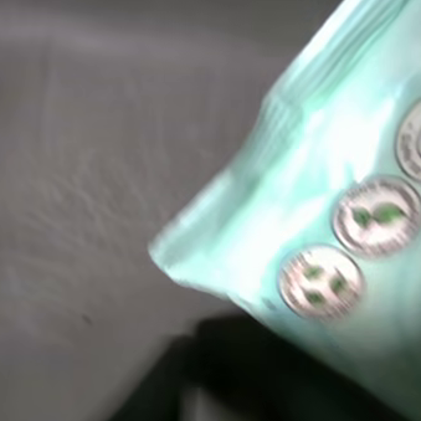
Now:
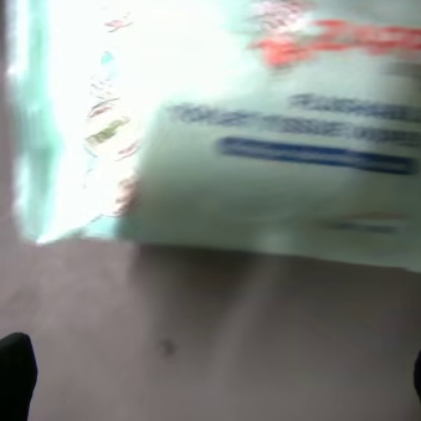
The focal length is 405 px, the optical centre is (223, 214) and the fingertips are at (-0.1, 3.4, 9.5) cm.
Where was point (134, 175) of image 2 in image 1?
[359, 283]
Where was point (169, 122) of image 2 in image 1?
out of view
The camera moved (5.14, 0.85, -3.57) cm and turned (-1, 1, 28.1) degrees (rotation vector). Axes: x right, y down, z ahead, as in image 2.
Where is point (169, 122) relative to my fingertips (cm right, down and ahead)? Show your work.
Match in image 1: out of view, so can't triangulate
Depth by eye ≈ 9.6 cm
Right of the camera = (x − centre x) × depth / focal length = (169 − 223) × 9.6 / 405 = -1.3 cm
Down from the camera = (y − centre y) × depth / focal length = (122 − 214) × 9.6 / 405 = -2.2 cm
Offset = (right, down, depth) − fingertips = (-1.3, -2.2, 9.6) − (-0.1, 3.4, 9.5) = (-1.2, -5.6, 0.1) cm
Is that point where the fingertips would close? no
